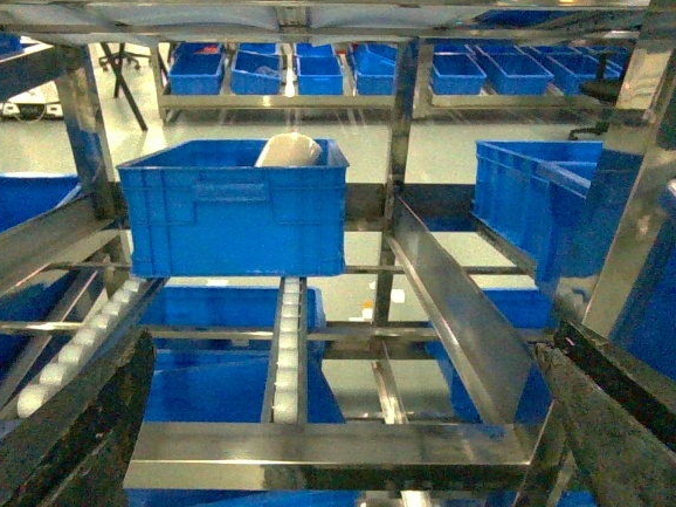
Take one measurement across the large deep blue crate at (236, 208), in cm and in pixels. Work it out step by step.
Physical size ≈ 29.9 cm
Endpoints: (129, 209), (344, 207)
Size in the image = √((344 - 129)² + (209 - 207)²) = 215 px
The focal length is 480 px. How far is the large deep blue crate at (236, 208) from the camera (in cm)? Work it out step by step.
Distance = focal length × physical size / size in the image = 480 × 29.9 / 215 = 66.8 cm
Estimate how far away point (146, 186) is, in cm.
64.1
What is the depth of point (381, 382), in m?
1.15
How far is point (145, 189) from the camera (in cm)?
64.2
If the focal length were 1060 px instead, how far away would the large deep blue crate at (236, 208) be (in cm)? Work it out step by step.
Distance = focal length × physical size / size in the image = 1060 × 29.9 / 215 = 147.4 cm
